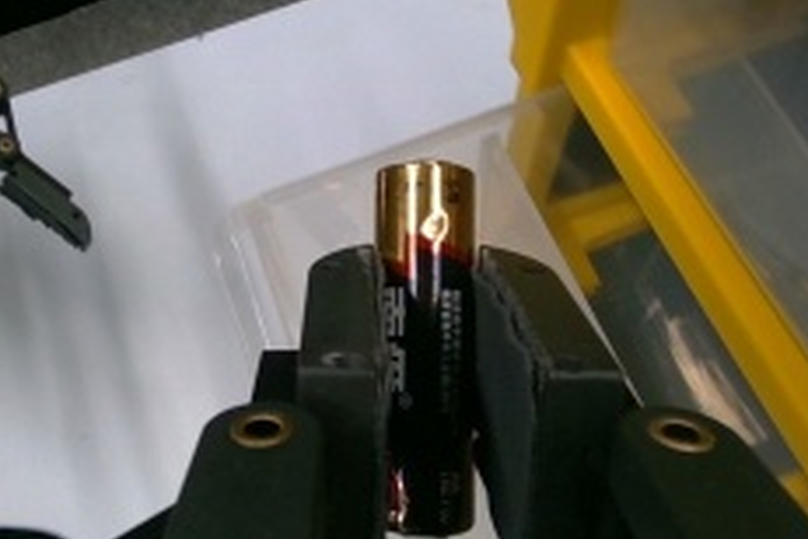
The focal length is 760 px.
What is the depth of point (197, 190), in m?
0.432
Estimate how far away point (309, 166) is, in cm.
43.7
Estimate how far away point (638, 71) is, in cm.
17.8
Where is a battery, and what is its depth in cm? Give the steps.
Position in the image: (424, 341)
Opposite edges: (424, 162), (424, 533)
Size in the image = 533 - 162 = 371 px
Actual size: about 4.8 cm
Depth = focal length * actual size / size in the image = 760 * 4.8 / 371 = 9.8 cm
